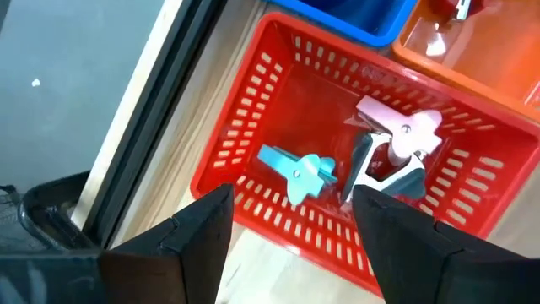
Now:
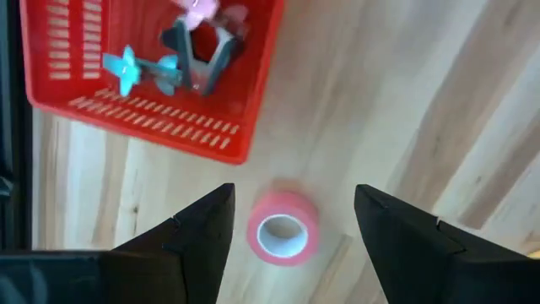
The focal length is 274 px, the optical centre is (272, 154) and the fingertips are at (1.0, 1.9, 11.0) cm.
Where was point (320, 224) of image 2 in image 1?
out of view
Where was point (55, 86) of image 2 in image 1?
[214, 174]
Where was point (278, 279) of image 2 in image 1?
out of view
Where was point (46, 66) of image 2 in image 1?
[217, 154]
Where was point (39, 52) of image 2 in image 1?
[219, 141]
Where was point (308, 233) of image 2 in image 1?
out of view
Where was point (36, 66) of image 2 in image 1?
[211, 155]
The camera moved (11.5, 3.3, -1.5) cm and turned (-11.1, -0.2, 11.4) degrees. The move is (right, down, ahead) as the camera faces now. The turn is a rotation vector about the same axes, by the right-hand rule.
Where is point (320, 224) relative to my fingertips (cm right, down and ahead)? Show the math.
Match in image 1: out of view, so can't triangulate
Depth by eye ≈ 24.2 cm
Right of the camera = (x − centre x) × depth / focal length = (320 − 272) × 24.2 / 274 = 4.2 cm
Down from the camera = (y − centre y) × depth / focal length = (224 − 154) × 24.2 / 274 = 6.2 cm
From the fingertips = (right, down, depth) − fingertips = (4.2, 6.2, 24.2) − (1.0, 1.9, 11.0) = (3.2, 4.3, 13.2) cm
Is that point where the fingertips would close? no
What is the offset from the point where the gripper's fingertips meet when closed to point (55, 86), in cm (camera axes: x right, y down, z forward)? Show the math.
Match in image 1: (214, 174)
Lens distortion: small
Corrected for the turn = (214, 174) rotated by (11.1, 0.2, -11.4) degrees = (215, 132)
Shift in x = 215 − 55 = 160 px
Pixels from centre = 215 − 272 = -57 px
Depth = (focal length × move right − pixels from centre × move ahead) / shift = (274 × 11.5 − (-57) × (-1.5)) / 160 = (3151 − 85.5) / 160 = 3065.5 / 160 = 19.2 cm
Right of the camera ≈ -15.4 cm
Down from the camera ≈ -4.8 cm
From the fingertips = (right, down, depth) − fingertips = (-15.4, -4.8, 19.2) − (1.0, 1.9, 11.0) = (-16.4, -6.7, 8.2) cm
Is that point where the fingertips would close? no
